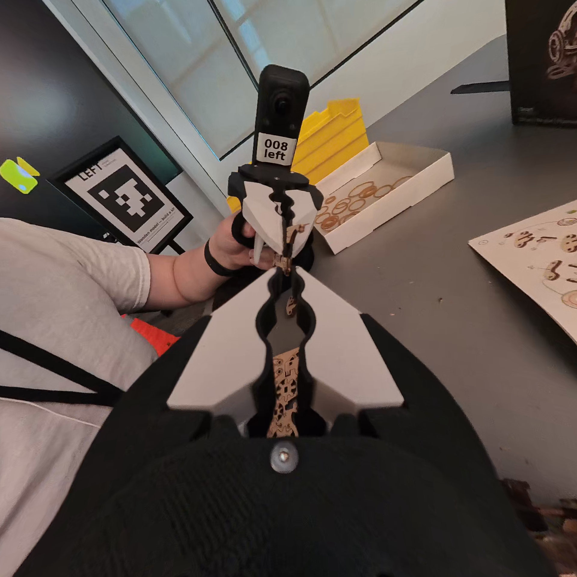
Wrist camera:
lens-to-spot at (497, 412) distance: 0.4 feet
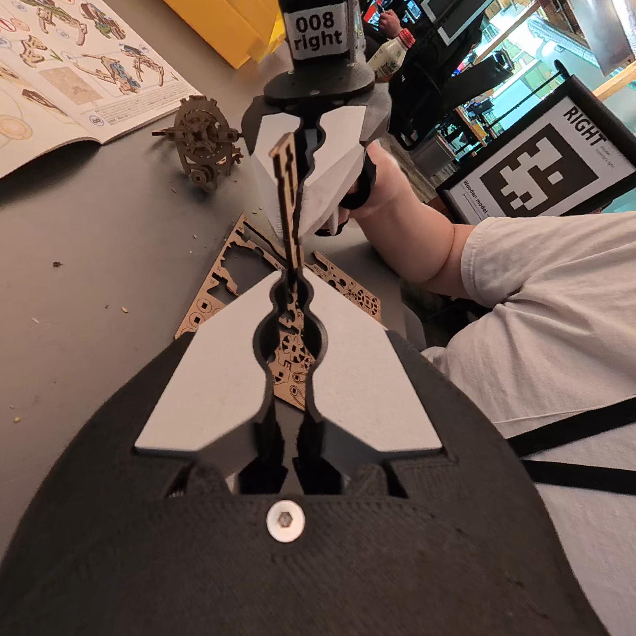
lens-to-spot at (541, 117) distance: 2.2 feet
